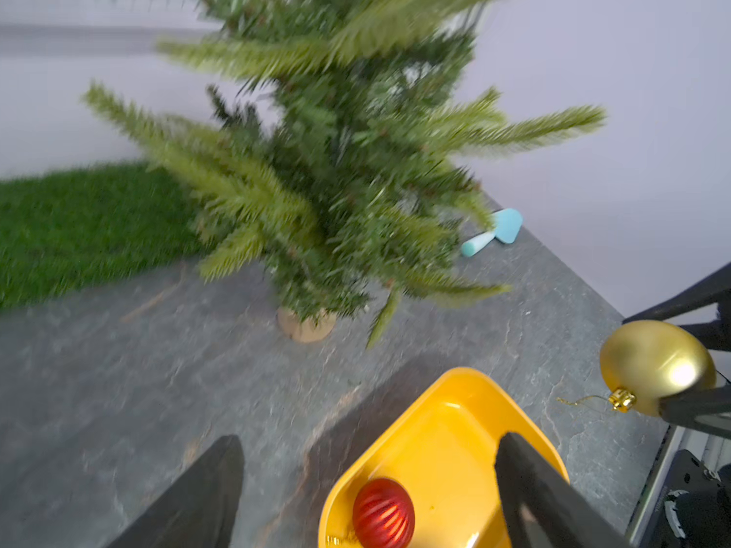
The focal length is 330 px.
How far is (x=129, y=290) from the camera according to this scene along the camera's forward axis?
0.40 metres

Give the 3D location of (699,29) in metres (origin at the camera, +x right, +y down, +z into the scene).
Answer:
(0.482, -0.330, 0.470)

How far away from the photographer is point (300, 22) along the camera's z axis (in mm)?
176

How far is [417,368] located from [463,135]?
0.30 m

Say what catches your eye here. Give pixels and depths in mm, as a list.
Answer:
- gold ornament (654, 366): 173 mm

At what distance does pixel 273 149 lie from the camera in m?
0.22

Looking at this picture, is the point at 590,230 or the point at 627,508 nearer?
the point at 627,508

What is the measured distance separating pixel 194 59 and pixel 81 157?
0.47 meters

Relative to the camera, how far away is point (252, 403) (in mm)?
364

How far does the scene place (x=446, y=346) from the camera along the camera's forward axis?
475 mm

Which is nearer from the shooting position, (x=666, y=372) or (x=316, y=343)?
(x=666, y=372)

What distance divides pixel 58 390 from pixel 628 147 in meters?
0.86

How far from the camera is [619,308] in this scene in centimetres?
65.6

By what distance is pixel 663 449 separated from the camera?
0.47 m

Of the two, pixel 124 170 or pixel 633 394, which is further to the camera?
pixel 124 170

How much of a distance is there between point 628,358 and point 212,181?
10.24 inches

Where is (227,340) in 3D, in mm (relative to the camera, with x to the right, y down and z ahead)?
(-167, 76, 398)

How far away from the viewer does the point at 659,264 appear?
586 mm
